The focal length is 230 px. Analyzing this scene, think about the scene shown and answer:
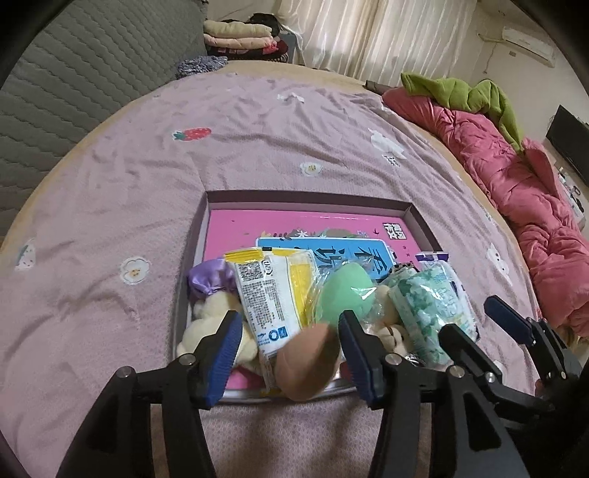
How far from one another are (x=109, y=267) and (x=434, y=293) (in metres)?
0.31

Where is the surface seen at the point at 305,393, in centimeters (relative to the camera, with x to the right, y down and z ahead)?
(0.8, 8.3, 12.0)

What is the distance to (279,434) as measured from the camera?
0.14 metres

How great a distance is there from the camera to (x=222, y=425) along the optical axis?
0.14 metres

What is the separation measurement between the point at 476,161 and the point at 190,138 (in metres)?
0.89

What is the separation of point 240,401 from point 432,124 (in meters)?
1.07

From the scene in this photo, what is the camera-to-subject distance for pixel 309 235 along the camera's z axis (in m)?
0.27

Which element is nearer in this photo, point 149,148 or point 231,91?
point 149,148

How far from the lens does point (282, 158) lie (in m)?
0.35

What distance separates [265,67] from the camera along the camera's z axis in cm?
93.9

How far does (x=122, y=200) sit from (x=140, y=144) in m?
0.17

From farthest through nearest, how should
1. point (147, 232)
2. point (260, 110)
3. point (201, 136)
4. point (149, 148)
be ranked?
point (260, 110), point (201, 136), point (149, 148), point (147, 232)

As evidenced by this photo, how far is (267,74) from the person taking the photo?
793mm

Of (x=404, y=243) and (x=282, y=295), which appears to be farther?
(x=404, y=243)

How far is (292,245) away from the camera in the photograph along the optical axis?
0.854ft

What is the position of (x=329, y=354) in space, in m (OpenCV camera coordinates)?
(0.022, 0.056, 0.120)

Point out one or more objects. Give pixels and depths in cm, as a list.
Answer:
- tray (416, 217): 30.3 cm
- blurred peach sponge (307, 366): 11.6 cm

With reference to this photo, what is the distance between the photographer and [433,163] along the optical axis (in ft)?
1.56
